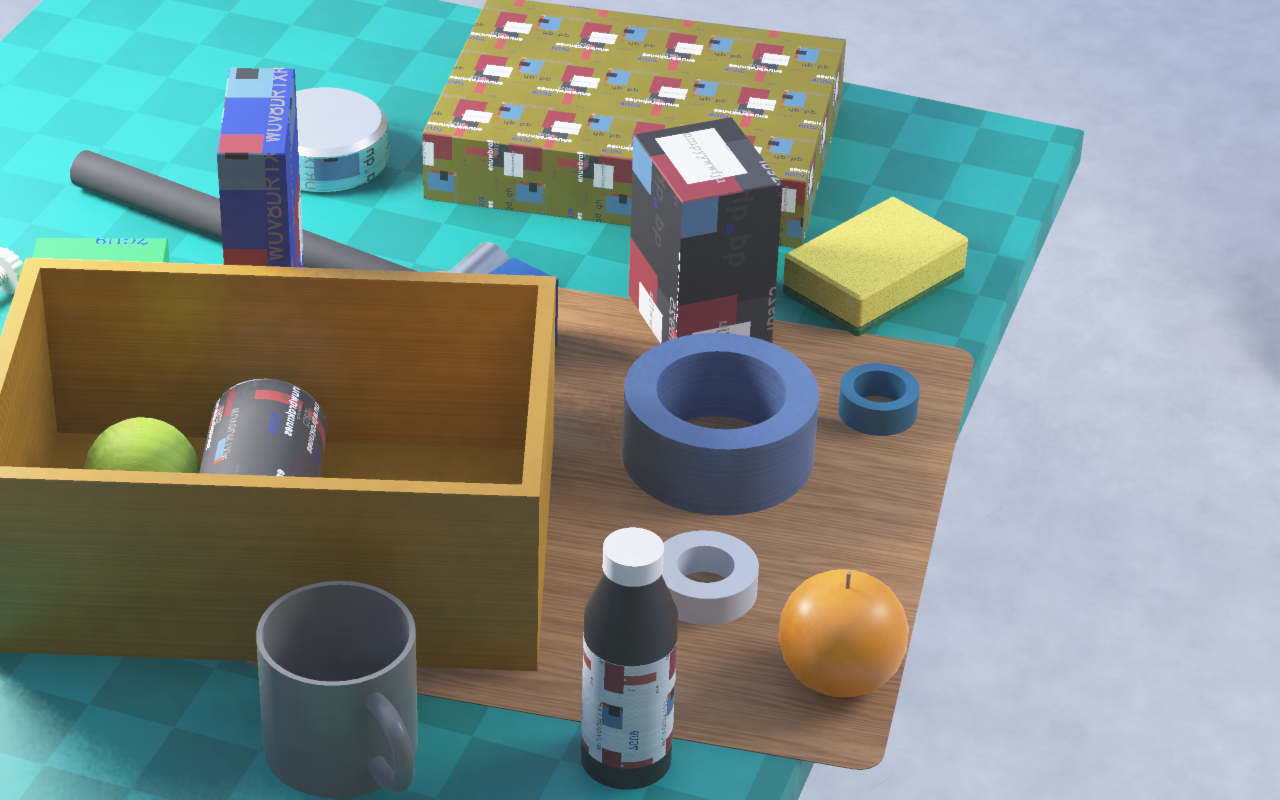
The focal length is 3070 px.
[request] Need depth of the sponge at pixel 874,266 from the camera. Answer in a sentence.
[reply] By my estimate, the sponge at pixel 874,266 is 6.3 feet from the camera.
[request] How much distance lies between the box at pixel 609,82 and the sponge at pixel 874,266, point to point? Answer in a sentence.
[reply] The distance from the box at pixel 609,82 to the sponge at pixel 874,266 is 0.8 feet.
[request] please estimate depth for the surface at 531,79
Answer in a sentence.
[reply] The z-distance from the camera to the surface at 531,79 is 6.7 feet.
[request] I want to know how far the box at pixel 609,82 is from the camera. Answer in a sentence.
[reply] From where the picture was taken, the box at pixel 609,82 is about 6.7 feet away.
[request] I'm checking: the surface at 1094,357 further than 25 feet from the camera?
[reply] no
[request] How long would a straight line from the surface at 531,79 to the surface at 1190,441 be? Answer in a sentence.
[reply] From the surface at 531,79 to the surface at 1190,441 it is 3.8 feet.
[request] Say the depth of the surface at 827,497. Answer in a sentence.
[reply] The z-distance from the camera to the surface at 827,497 is 5.8 feet.
